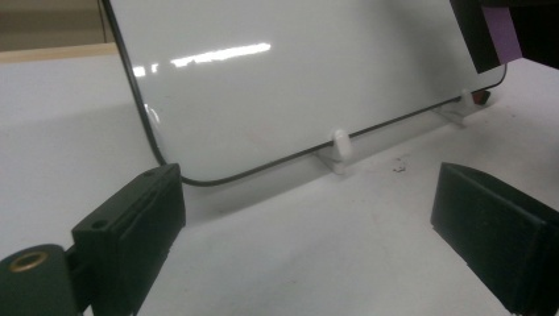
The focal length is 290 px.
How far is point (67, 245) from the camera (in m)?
0.16
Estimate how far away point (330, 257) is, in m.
0.17
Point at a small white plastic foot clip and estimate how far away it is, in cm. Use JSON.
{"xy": [334, 154], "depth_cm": 21.5}
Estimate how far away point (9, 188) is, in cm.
18.6
